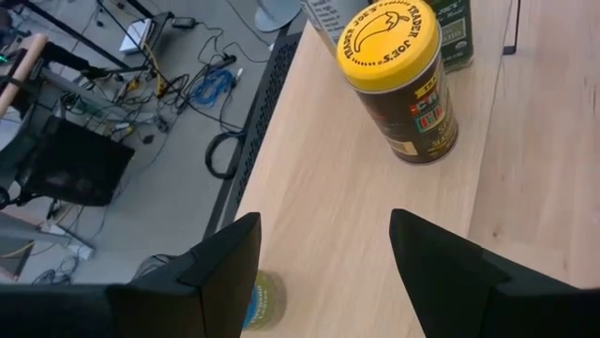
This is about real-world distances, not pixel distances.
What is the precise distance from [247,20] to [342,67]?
7.325 feet

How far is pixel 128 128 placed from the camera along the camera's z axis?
235.1 centimetres

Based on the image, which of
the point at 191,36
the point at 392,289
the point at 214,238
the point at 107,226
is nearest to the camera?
the point at 214,238

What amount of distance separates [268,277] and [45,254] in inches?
118.77

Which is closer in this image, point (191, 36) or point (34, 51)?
point (34, 51)

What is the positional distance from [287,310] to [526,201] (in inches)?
10.23

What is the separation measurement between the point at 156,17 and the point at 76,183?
1.523 meters

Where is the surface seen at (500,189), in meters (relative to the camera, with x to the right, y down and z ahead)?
(0.210, 0.018, 0.319)

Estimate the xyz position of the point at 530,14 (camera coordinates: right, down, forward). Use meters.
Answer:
(0.279, -0.193, 0.368)

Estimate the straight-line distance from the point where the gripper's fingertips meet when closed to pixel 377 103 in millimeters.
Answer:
79

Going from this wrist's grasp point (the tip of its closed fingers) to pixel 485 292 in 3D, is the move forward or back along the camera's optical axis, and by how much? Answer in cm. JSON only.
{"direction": "back", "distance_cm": 5.1}

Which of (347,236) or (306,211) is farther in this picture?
(306,211)

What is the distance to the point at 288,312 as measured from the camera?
0.233m

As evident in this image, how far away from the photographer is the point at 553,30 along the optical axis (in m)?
0.348

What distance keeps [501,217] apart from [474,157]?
147 millimetres

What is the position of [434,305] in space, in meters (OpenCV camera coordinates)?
(0.034, 0.034, 0.077)

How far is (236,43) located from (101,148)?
118.0 centimetres

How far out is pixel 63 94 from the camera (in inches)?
80.94

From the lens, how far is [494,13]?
0.234 metres

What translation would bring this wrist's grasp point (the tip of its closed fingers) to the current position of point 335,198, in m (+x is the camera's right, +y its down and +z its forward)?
(0.017, 0.003, 0.138)

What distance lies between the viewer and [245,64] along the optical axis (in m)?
1.929

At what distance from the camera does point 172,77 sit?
2333mm

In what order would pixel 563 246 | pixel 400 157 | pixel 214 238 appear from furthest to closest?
pixel 563 246
pixel 400 157
pixel 214 238

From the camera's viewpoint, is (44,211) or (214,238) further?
(44,211)

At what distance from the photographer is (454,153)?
0.212m

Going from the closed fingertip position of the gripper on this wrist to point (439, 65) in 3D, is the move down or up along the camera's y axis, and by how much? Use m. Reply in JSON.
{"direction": "up", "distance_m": 0.071}

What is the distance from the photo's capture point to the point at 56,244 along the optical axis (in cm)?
236.1
